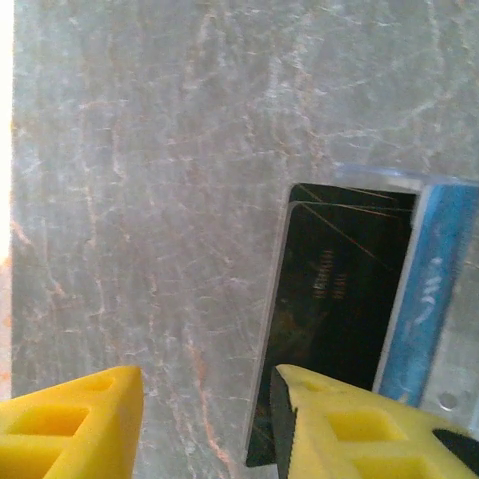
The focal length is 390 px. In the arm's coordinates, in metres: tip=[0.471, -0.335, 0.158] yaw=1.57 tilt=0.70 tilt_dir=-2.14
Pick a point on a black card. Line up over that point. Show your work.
Black card: at (335, 320)
Where the gripper would land: (254, 351)
Gap right in the picture ≈ 0.018 m
Gap up in the picture ≈ 0.008 m
Picture right, in the arm's axes = (cos(yaw), sin(yaw)) = (cos(1.57), sin(1.57)) = (0.001, 1.000)
Picture up, in the arm's axes = (-sin(yaw), cos(yaw)) = (-1.000, 0.001)
Move = gap right × picture right + gap up × picture up = 0.018 × (0.001, 1.000) + 0.008 × (-1.000, 0.001) = (-0.008, 0.018) m
Goal = tip + move = (0.471, -0.335) + (-0.008, 0.018) = (0.463, -0.317) m
Distance to move = √((-0.008)² + 0.018²) = 0.01970 m
Lined up before the move (within 0.02 m)? 0.01970 < 0.02, so yes
